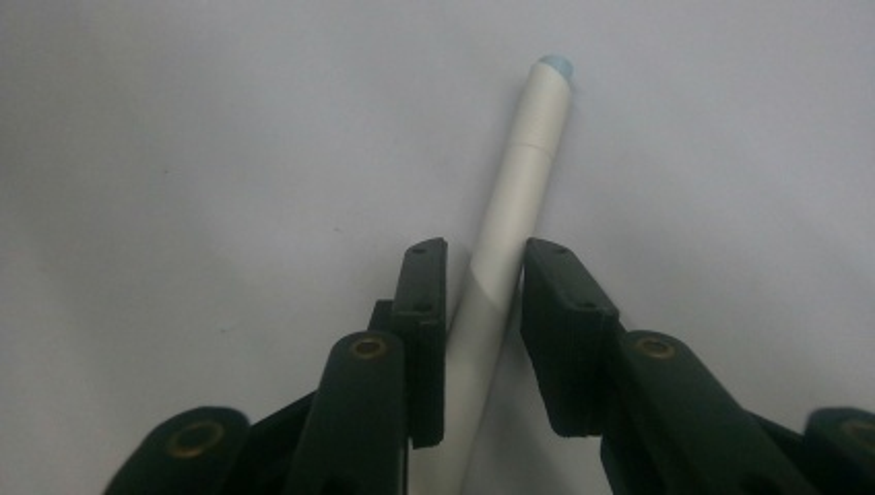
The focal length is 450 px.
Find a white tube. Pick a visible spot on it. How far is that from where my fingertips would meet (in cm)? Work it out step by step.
Where the fingertips would meet: pixel (473, 273), depth ~ 11.2 cm
White tube: pixel (438, 465), depth ~ 8.7 cm
Forward = object depth - fingertip depth = 8.7 - 11.2 = -2.5 cm
Right of the fingertips ~ -0.9 cm
Down from the fingertips ~ 3.6 cm
Total distance = sqrt(forward**2 + right**2 + down**2) = sqrt((-2.5)**2 + (-0.9)**2 + 3.6**2) = 4.5 cm
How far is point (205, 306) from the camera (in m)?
0.119
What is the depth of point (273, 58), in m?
0.139
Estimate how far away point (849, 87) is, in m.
0.122
